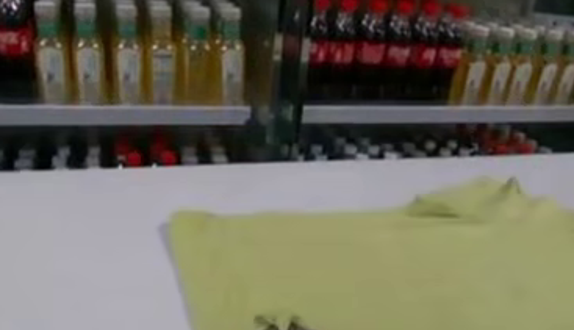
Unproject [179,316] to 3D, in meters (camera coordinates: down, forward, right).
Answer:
(0.109, 0.357, -0.078)

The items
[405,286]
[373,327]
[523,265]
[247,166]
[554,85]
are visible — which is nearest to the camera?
[373,327]

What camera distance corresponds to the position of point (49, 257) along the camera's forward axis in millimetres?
405

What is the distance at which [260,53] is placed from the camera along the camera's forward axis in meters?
1.095

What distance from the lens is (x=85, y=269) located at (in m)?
0.395

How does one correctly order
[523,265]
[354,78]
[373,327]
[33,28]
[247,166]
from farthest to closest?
[354,78]
[33,28]
[247,166]
[523,265]
[373,327]

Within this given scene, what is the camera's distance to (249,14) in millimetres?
1145

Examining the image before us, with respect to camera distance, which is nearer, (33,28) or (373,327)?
(373,327)

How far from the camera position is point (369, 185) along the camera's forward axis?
62.2 cm

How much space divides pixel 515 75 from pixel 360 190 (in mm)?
961

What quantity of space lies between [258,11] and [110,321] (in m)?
0.868

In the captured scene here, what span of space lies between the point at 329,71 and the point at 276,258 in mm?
825

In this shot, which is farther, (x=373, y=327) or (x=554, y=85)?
(x=554, y=85)

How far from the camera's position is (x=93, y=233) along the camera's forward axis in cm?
44.6

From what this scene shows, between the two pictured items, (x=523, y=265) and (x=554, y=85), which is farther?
(x=554, y=85)

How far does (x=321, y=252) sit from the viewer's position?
0.464 meters

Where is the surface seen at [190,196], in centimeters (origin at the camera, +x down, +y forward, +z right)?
(3.4, 53.9, -10.3)

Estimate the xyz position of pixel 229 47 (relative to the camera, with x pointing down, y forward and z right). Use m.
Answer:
(-0.245, 1.114, -0.125)

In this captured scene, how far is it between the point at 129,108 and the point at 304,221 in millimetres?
654

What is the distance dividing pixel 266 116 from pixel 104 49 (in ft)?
1.165

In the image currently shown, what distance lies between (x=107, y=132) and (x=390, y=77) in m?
0.686

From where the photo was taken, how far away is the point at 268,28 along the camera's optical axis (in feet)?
3.453

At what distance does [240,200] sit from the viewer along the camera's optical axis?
1.777ft
